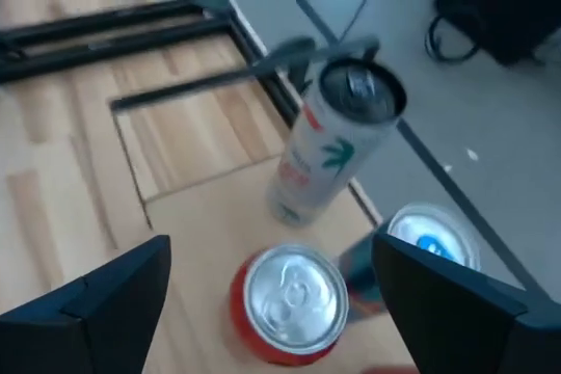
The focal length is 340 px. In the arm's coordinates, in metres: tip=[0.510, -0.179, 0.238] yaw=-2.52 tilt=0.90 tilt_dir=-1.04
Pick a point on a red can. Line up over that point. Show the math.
Red can: at (289, 294)
Going straight down, the gripper lands at: (249, 293)
Error right in the picture: about 0.020 m
Error up in the picture: about 0.000 m
Picture right, in the arm's axes = (cos(yaw), sin(yaw)) = (cos(-2.52), sin(-2.52)) = (-0.813, -0.582)
Picture up, in the arm's axes = (-sin(yaw), cos(yaw)) = (0.582, -0.813)
Move = error right * picture right + error up * picture up = 0.020 * (-0.813, -0.582) + 0.000 * (0.582, -0.813) = (-0.016, -0.012) m
Goal = tip + move = (0.510, -0.179) + (-0.016, -0.012) = (0.494, -0.191) m
Distance to move = sqrt((-0.016)^2 + (-0.012)^2) = 0.02000 m
Lined up before the move (within 0.02 m)? 0.02000 >= 0.02, so no
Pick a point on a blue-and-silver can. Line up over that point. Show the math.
Blue-and-silver can: at (423, 223)
Going straight down, the gripper lands at: (249, 293)
Error right in the picture: about 0.097 m
Error up in the picture: about 0.040 m
Picture right, in the arm's axes = (cos(yaw), sin(yaw)) = (cos(-2.52), sin(-2.52)) = (-0.813, -0.582)
Picture up, in the arm's axes = (-sin(yaw), cos(yaw)) = (0.582, -0.813)
Move = error right * picture right + error up * picture up = 0.097 * (-0.813, -0.582) + 0.040 * (0.582, -0.813) = (-0.056, -0.089) m
Goal = tip + move = (0.510, -0.179) + (-0.056, -0.089) = (0.454, -0.268) m
Distance to move = sqrt((-0.056)^2 + (-0.089)^2) = 0.105 m
Lined up before the move (within 0.02 m)? 0.105 >= 0.02, so no
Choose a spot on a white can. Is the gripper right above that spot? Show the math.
White can: at (346, 121)
Going straight down, the gripper lands at: (249, 293)
Error right in the picture: about 0.051 m
Error up in the picture: about 0.088 m
Picture right, in the arm's axes = (cos(yaw), sin(yaw)) = (cos(-2.52), sin(-2.52)) = (-0.813, -0.582)
Picture up, in the arm's axes = (-sin(yaw), cos(yaw)) = (0.582, -0.813)
Move = error right * picture right + error up * picture up = 0.051 * (-0.813, -0.582) + 0.088 * (0.582, -0.813) = (0.010, -0.101) m
Goal = tip + move = (0.510, -0.179) + (0.010, -0.101) = (0.520, -0.280) m
Distance to move = sqrt(0.010^2 + (-0.101)^2) = 0.101 m
Lined up (within 0.02 m)? 0.101 >= 0.02, so no
